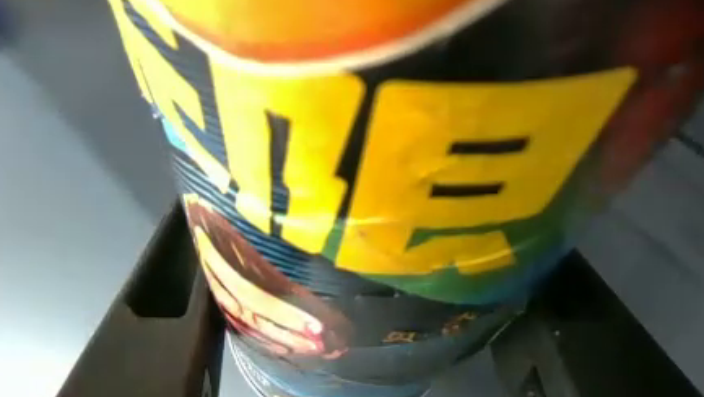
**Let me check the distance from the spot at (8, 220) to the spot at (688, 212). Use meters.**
Around 0.318 m, point to point.

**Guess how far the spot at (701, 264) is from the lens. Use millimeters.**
255 mm or so.

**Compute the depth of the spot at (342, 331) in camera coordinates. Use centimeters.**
Close to 7.2 cm.

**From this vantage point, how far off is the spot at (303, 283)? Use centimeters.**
Maybe 6.3 cm.

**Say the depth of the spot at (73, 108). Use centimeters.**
Somewhere near 28.6 cm.

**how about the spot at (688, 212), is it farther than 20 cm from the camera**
Yep.

